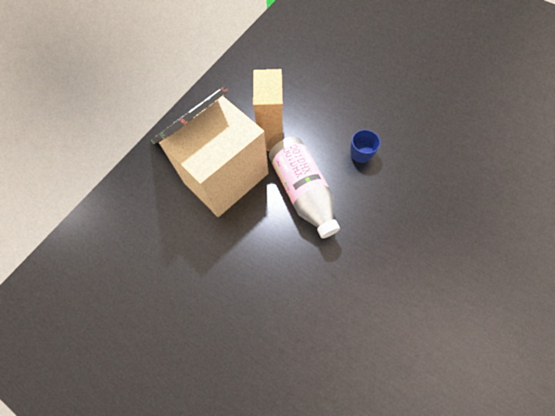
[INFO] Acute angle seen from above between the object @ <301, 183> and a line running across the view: 66°
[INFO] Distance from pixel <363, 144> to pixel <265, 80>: 201mm
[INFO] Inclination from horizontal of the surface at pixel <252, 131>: 0°
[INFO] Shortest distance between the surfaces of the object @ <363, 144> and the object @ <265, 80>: 112mm
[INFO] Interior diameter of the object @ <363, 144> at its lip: 43mm
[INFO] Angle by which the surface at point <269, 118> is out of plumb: 0°
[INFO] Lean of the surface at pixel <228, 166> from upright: 0°
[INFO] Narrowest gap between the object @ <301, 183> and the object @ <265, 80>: 17mm
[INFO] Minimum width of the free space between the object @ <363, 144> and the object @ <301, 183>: 70mm
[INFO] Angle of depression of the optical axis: 67°
